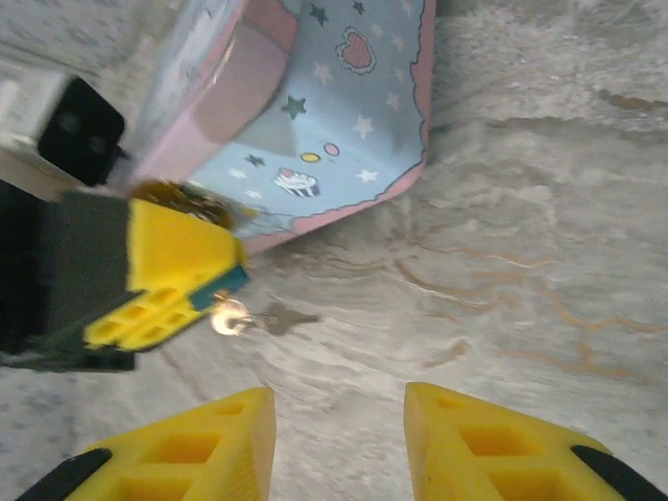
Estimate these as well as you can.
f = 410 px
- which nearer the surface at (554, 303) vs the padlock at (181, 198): The surface at (554, 303).
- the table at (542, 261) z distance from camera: 15 cm.
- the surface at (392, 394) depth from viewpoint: 19 cm.
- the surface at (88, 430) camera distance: 57 cm.
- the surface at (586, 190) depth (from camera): 14 cm.
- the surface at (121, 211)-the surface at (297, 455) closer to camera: The surface at (121, 211).
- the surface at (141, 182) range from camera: 16 cm.
